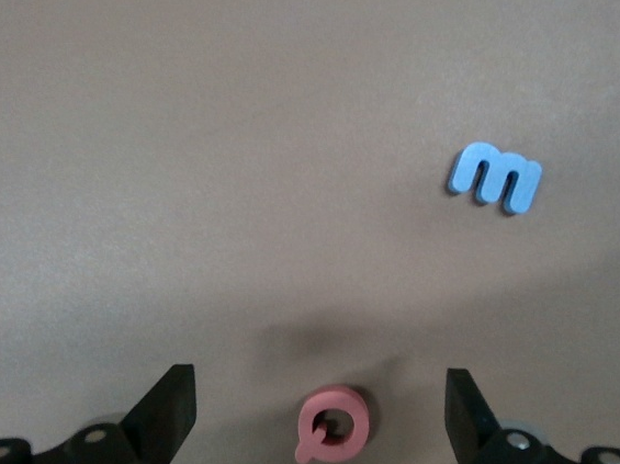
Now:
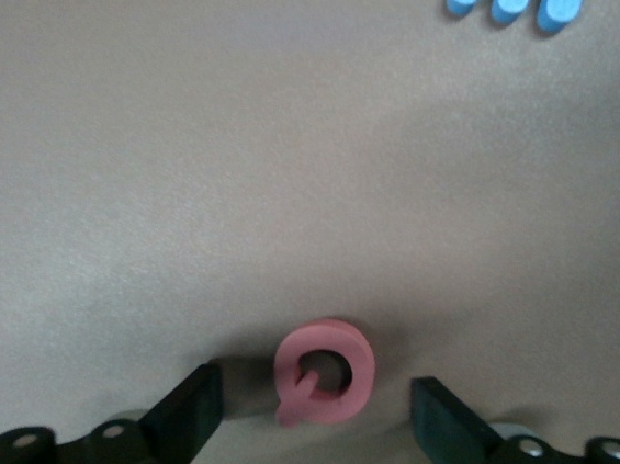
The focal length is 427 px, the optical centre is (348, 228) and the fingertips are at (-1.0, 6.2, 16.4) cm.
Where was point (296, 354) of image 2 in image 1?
[315, 411]
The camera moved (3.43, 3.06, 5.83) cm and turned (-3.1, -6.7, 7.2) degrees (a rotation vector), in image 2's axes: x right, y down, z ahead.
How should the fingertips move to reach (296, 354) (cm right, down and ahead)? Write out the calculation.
In image 1: (315, 411)
Lens distortion: small
Corrected for the turn = (315, 411) rotated by (3.1, 6.7, -7.2) degrees = (386, 384)
Shift in x = 386 - 296 = 90 px
Pixels from centre = 386 - 348 = 38 px
Depth = (focal length * move right - pixels from centre * move ahead) / shift = (427 * 3.43 - 38 * 5.83) / 90 = (1464.61 - 221.54) / 90 = 1243.07 / 90 = 13.8 cm
Right of the camera = (x - centre x) * depth / focal length = (296 - 348) * 13.8 / 427 = -1.7 cm
Down from the camera = (y - centre y) * depth / focal length = (354 - 228) * 13.8 / 427 = 4.1 cm
Offset = (right, down, depth) - fingertips = (-1.7, 4.1, 13.8) - (-1.0, 6.2, 16.4) = (-0.7, -2.1, -2.6) cm
Between the fingers? no
